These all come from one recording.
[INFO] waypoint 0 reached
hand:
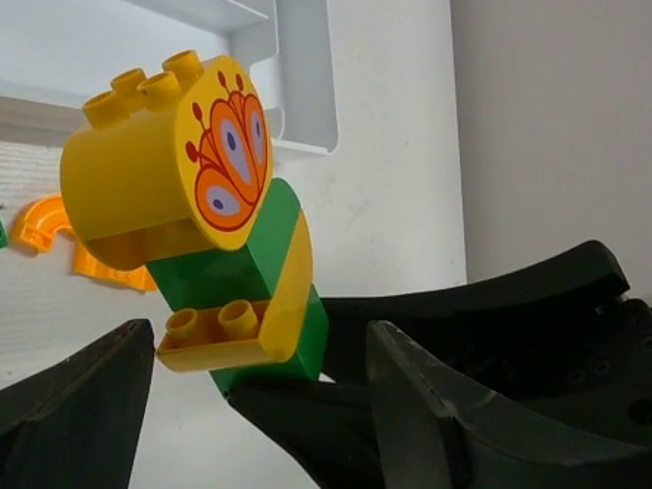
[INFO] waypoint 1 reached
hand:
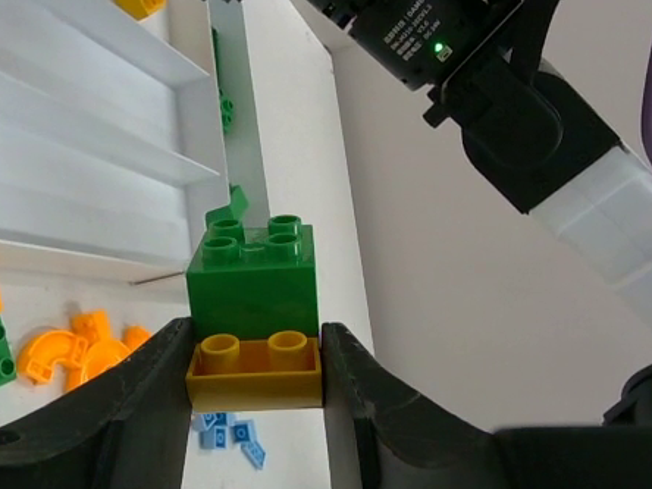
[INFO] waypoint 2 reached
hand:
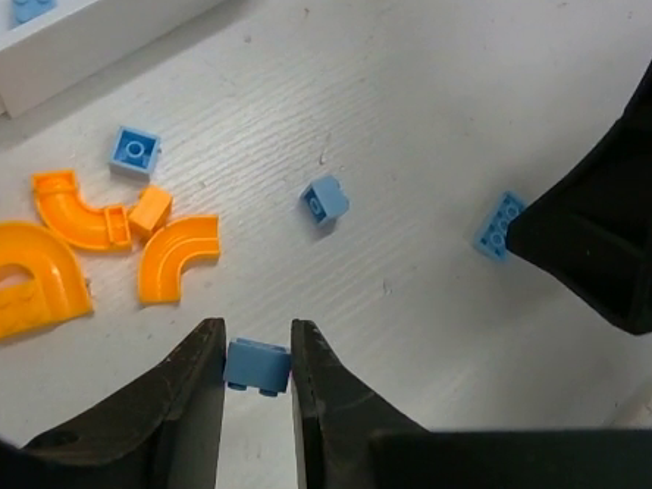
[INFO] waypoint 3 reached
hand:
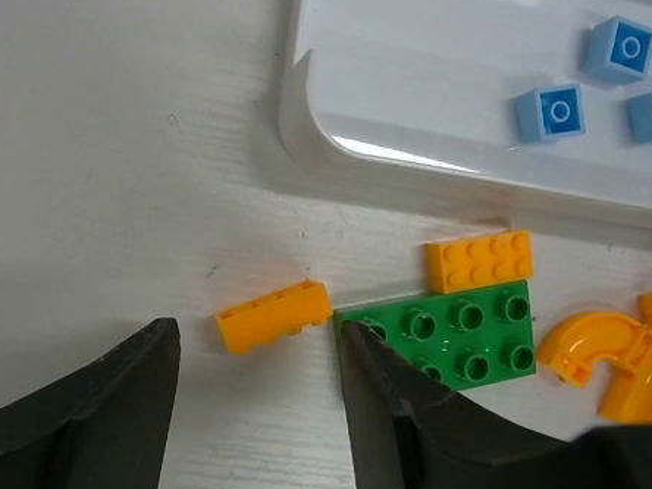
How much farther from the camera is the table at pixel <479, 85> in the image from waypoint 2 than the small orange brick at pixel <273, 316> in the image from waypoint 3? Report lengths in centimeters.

12.4 cm

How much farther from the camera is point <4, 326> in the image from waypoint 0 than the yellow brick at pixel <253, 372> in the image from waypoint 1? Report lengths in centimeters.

10.2 cm

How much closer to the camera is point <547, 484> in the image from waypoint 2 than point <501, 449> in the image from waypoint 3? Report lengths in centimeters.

3.5 cm

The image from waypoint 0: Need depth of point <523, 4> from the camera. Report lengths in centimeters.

79.0 cm

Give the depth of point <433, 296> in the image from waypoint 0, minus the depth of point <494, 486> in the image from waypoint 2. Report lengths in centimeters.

17.4 cm

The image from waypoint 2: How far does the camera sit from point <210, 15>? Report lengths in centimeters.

25.2 cm

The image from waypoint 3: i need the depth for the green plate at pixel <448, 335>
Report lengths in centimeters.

17.9 cm

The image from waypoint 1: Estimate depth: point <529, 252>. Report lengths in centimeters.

83.8 cm

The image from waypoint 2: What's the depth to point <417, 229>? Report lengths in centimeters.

25.5 cm

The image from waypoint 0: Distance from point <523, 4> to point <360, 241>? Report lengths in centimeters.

47.1 cm

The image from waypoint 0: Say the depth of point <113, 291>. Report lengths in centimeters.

28.9 cm

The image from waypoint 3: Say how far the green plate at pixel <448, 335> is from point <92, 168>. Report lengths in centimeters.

11.7 cm

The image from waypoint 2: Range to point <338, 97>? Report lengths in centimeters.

26.0 cm

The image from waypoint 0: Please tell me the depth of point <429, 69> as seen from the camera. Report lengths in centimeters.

71.1 cm

